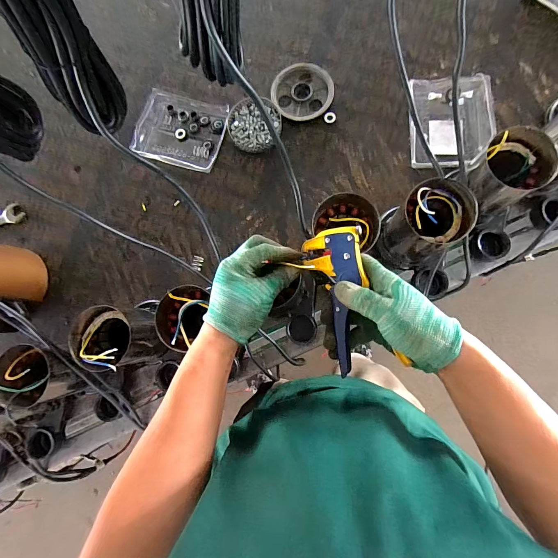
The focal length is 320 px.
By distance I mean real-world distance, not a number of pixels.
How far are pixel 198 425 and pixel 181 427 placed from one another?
1.7 centimetres

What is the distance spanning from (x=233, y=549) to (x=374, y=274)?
0.879ft

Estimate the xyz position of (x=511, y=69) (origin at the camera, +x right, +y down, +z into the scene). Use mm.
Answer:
(446, -402, 610)

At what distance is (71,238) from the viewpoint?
66.9cm

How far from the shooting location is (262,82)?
65.8cm

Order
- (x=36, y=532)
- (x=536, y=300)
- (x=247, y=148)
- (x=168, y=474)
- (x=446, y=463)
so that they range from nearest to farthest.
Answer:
1. (x=446, y=463)
2. (x=168, y=474)
3. (x=247, y=148)
4. (x=536, y=300)
5. (x=36, y=532)

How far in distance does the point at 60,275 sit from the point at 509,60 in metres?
0.988

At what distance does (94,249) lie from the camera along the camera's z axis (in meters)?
0.657

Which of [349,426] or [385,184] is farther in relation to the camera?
[385,184]

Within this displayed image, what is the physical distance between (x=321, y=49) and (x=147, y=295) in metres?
0.616

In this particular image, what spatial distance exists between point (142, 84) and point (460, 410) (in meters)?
0.852

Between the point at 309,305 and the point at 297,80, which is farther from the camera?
the point at 297,80

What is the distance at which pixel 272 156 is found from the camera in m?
0.621

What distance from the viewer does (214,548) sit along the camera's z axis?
221 mm

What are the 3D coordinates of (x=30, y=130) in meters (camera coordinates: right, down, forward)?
(-0.262, -0.157, 0.334)

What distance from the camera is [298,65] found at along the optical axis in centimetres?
64.4

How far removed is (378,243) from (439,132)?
0.252 m

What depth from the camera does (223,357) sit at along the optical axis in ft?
1.187

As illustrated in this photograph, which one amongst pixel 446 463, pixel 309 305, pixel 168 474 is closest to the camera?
pixel 446 463

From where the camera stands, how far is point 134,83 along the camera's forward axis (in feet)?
2.300

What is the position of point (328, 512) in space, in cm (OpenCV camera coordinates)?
(3.5, 16.3, 22.1)

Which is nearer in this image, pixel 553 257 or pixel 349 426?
pixel 349 426

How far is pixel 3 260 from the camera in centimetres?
57.6
